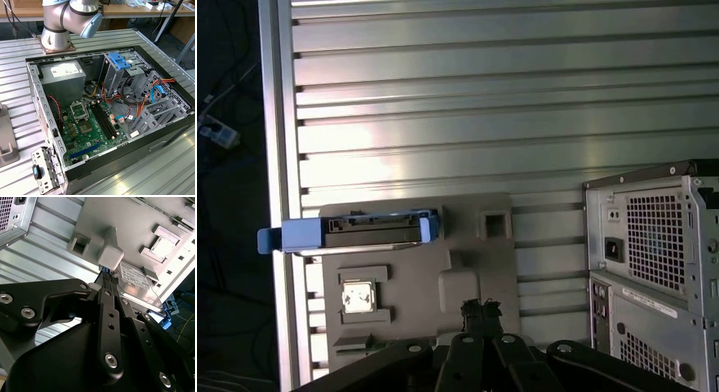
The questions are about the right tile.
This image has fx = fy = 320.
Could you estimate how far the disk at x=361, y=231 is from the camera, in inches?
8.5 in

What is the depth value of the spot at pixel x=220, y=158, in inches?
45.7 in

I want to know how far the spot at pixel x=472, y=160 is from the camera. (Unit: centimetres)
37.6 cm

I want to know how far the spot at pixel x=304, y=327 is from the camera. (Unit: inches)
14.3 in

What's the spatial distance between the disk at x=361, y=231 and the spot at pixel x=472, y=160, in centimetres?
19.1 cm

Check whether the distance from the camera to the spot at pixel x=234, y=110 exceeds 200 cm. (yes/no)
no

